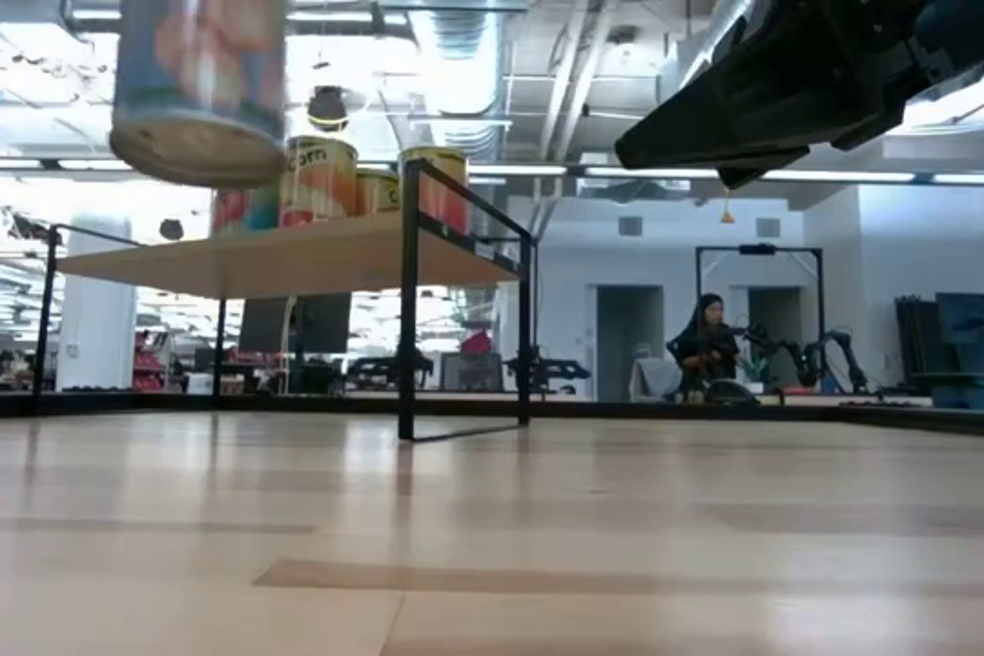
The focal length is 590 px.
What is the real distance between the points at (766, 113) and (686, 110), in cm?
2.6
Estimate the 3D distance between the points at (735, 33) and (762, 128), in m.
0.05
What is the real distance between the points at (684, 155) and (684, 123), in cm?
1.6
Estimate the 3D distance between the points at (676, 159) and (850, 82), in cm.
5.8
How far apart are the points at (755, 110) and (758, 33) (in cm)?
2.5
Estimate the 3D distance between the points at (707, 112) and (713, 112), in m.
0.002
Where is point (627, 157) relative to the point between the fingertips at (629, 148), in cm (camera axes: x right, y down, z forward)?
0.0, 0.3, 0.2
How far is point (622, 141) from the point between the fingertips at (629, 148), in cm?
0.4
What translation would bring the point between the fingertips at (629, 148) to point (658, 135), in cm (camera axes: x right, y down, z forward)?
0.8, -0.2, -0.8
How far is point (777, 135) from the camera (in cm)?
20.7
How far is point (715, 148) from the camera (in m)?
0.22
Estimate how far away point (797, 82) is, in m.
0.21
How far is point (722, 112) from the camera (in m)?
0.21
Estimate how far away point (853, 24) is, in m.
0.19
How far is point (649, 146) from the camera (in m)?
0.21
